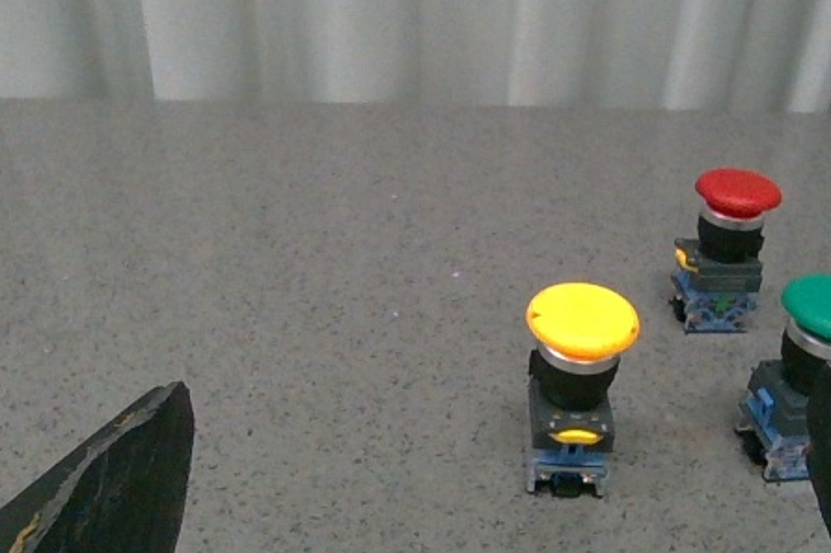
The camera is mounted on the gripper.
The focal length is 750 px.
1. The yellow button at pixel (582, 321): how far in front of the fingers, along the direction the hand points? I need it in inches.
5.1 in
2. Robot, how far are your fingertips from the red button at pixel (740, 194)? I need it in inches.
11.0 in
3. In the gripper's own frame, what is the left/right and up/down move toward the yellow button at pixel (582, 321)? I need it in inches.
right 1.9 in; down 3.2 in
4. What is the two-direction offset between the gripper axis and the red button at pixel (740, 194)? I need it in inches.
right 5.5 in; down 3.2 in
